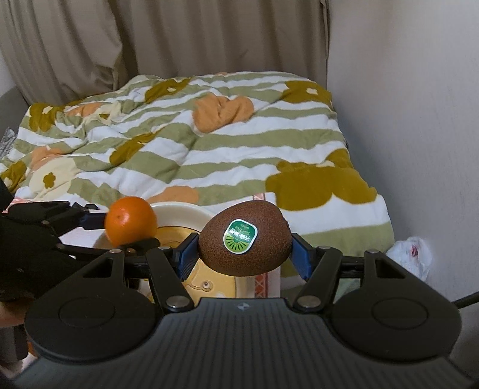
Judging by eye, the green-striped duvet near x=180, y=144 is 664 mm from the camera.
Judging by eye, the orange is 195 mm from the camera.
Judging by eye, the brown kiwi is 118 mm from the camera.
Judging by eye, the white plastic bag is 452 mm from the camera.
The brown kiwi has a width of 55 mm.
